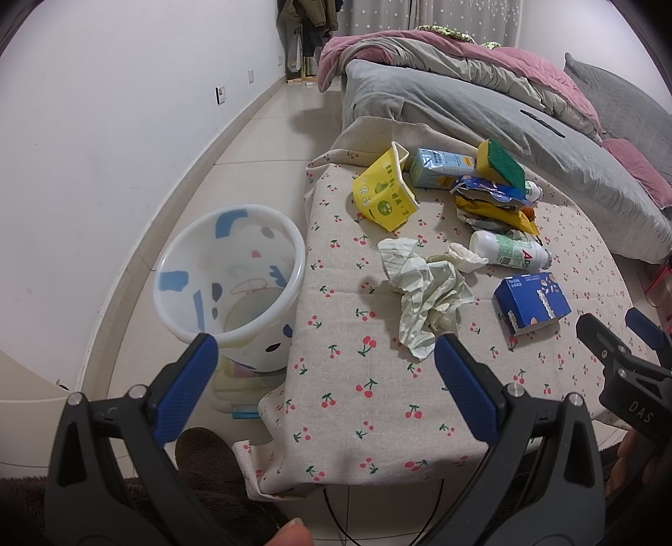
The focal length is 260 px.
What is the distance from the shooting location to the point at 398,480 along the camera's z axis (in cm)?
13.2

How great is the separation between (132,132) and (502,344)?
86.5cm

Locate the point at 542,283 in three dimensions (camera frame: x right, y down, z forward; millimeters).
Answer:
(236, 21, 208)

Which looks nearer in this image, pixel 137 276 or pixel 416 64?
pixel 137 276

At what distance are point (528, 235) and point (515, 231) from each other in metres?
0.043

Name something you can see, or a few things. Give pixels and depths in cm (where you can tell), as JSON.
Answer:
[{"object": "light-blue carton", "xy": [441, 166], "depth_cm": 29.9}, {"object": "white patterned bin", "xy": [229, 286], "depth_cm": 40.5}, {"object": "white bottle", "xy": [508, 250], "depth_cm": 23.1}, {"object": "white wall", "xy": [105, 147]}, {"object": "crumpled pale paper", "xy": [424, 294], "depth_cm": 19.5}, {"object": "blue carton", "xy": [531, 303], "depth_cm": 19.4}]

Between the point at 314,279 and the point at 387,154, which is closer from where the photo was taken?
the point at 314,279

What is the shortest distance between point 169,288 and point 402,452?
299 mm

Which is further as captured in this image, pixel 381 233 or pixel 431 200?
pixel 431 200

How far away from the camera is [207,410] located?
0.420 meters

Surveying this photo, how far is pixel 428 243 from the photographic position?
0.898 ft

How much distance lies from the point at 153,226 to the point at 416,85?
2.447 feet

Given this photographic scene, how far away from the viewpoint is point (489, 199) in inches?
10.13

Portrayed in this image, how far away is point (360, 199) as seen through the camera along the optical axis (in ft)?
0.937

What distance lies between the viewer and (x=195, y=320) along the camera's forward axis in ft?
1.043

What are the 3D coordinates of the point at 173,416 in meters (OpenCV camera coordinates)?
(-0.048, 0.048, 0.061)

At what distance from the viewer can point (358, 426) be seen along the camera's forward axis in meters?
0.159

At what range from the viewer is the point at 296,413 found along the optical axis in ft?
0.546
